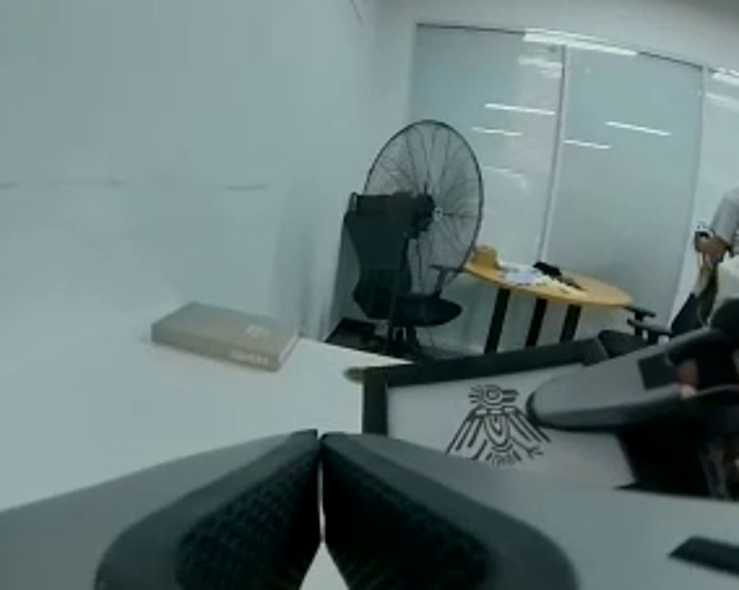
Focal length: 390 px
Along the viewing direction, how far away is the spot at pixel (219, 126) (m)?
Answer: 0.94 m
Which sits closer to the camera, the spot at pixel (495, 6) or the spot at pixel (355, 14), in this frame?
Answer: the spot at pixel (355, 14)
Work out whether the spot at pixel (40, 11) or the spot at pixel (487, 196) is the more distant one.
Answer: the spot at pixel (487, 196)
Check which of the spot at pixel (503, 61) and the spot at pixel (238, 305) is farther from the camera.
Answer: the spot at pixel (503, 61)
Based on this photo, what's the distance between the spot at pixel (503, 61) and the spot at pixel (355, 14) (m)?
Answer: 1.21 m
